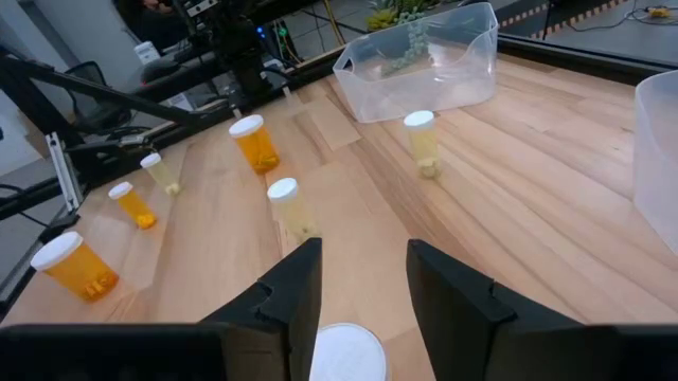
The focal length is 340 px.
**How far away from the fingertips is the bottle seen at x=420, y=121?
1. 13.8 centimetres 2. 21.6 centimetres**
2.

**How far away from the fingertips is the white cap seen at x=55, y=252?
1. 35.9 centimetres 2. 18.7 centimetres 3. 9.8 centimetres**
1.

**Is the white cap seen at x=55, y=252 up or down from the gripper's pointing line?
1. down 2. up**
1.

